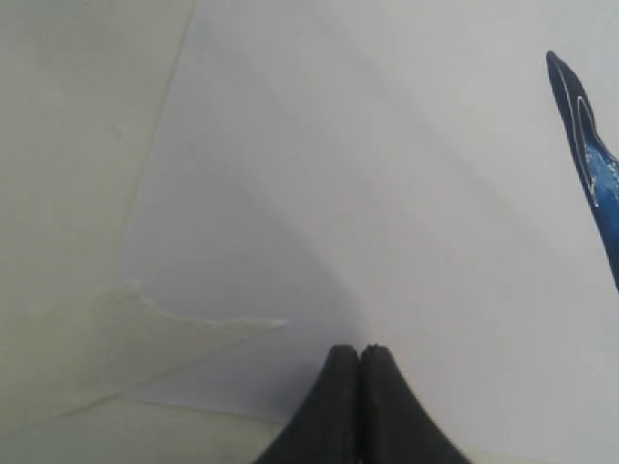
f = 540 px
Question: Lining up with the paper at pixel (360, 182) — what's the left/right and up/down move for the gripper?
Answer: 0.0 inches to the right; 1.5 inches up.

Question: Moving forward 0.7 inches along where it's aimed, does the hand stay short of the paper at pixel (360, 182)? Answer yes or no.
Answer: Yes.

